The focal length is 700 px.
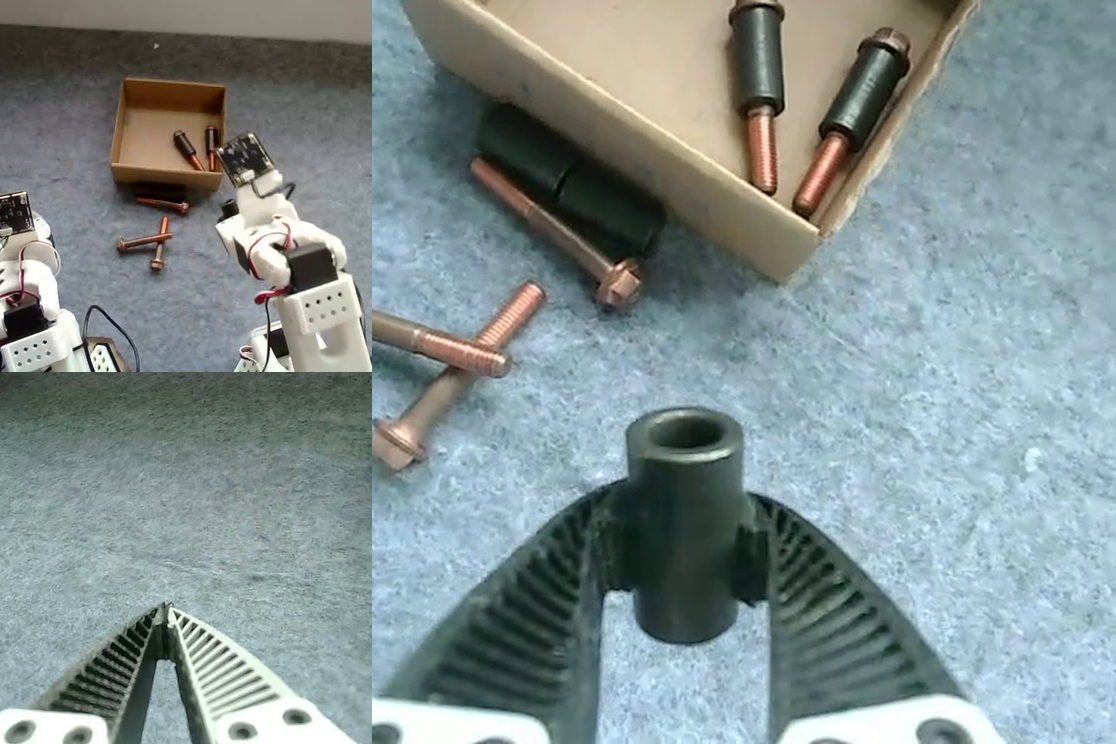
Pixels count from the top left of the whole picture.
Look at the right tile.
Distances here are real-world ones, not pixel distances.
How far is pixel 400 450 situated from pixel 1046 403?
0.222 m

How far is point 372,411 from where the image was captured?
229 millimetres

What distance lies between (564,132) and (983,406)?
0.176m

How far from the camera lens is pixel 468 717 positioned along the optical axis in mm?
71

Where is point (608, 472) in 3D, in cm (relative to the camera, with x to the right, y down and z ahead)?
(-4.6, 3.4, 23.5)

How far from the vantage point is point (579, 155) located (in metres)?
0.239

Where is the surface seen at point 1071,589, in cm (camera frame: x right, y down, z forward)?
(11.5, 7.6, 24.9)

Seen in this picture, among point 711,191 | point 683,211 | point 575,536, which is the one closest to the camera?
point 575,536

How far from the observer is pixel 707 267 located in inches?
9.93

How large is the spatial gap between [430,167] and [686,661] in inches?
7.49

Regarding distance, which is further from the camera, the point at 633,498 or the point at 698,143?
the point at 698,143

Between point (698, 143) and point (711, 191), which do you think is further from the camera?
point (698, 143)

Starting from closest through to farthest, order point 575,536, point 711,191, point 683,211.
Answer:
point 575,536 → point 711,191 → point 683,211

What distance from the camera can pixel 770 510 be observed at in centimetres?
11.9

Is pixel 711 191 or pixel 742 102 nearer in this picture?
pixel 711 191

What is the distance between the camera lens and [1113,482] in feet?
0.846

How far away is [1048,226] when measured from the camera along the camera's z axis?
272 mm

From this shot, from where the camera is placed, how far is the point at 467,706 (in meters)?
0.076

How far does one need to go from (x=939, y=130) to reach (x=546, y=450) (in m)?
0.190

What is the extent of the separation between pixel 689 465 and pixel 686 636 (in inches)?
1.27

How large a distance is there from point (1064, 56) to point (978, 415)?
6.02 inches

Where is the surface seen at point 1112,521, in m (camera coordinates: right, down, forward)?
(0.132, 0.054, 0.255)

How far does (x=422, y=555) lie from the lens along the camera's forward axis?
0.731 ft
